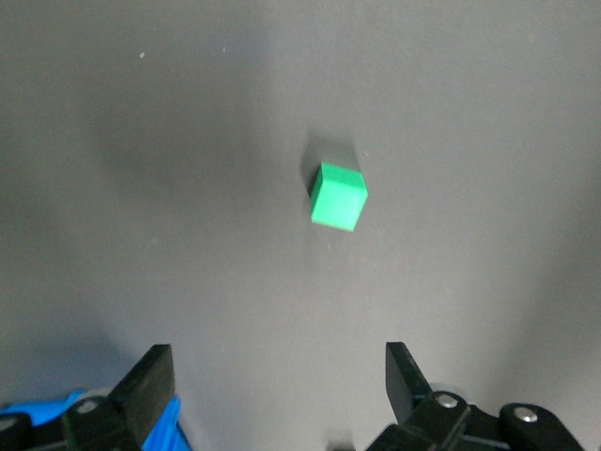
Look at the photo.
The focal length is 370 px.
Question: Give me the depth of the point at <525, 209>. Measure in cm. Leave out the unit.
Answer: 31.9

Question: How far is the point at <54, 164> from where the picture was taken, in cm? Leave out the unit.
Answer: 29.4

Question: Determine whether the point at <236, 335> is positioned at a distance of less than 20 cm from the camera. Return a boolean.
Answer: false

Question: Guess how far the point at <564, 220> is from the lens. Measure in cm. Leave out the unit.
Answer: 32.5

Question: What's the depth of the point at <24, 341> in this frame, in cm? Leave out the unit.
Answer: 41.2

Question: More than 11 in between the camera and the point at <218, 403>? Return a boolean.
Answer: true

